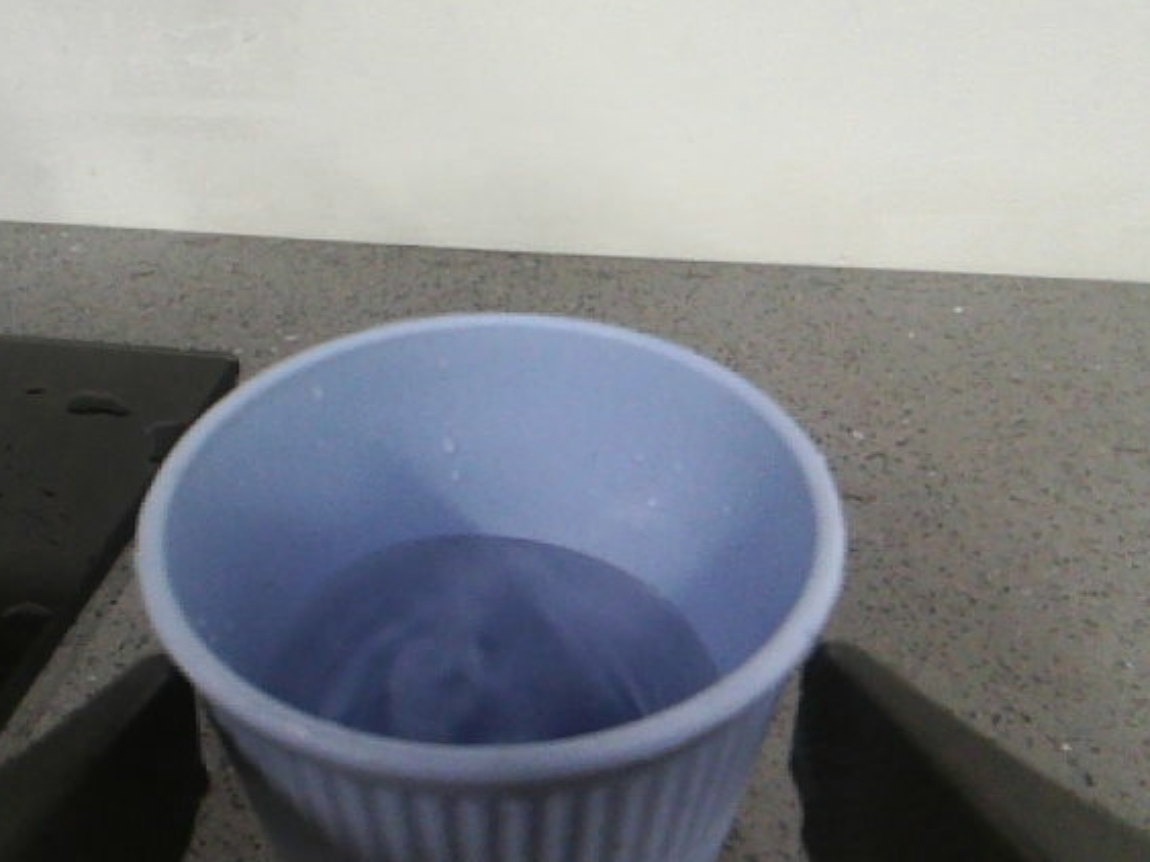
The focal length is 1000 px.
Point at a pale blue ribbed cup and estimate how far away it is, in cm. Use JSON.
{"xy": [603, 440], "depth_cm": 12.8}
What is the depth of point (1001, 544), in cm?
27.4
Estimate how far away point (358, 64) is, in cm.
38.5
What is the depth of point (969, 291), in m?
0.39
